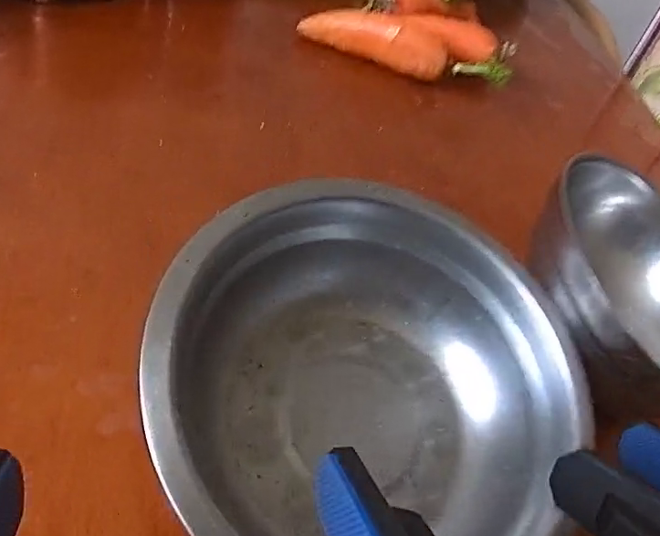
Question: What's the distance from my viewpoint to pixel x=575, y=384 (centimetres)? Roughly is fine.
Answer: About 18 cm.

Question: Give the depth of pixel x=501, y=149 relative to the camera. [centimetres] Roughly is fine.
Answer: The camera is 33 cm from pixel x=501, y=149.

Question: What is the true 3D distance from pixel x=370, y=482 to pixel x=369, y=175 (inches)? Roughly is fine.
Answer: That's roughly 7 in.

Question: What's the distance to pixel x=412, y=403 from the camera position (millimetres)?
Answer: Estimated at 204 mm.

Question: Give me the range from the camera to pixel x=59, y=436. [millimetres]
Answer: Its depth is about 155 mm.

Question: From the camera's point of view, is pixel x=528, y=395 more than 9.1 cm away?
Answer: Yep.

